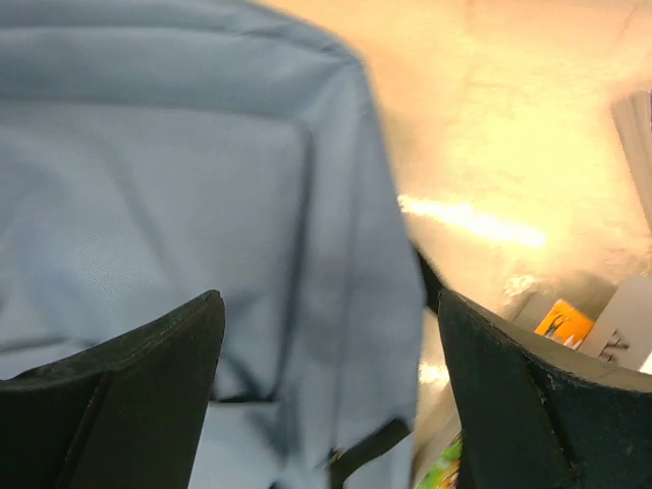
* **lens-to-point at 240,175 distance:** 7.3 inches
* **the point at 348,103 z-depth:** 6.9 inches
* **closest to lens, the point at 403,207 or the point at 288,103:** The point at 288,103
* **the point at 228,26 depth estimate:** 6.8 inches
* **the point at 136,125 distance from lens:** 7.2 inches
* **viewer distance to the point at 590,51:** 9.2 inches
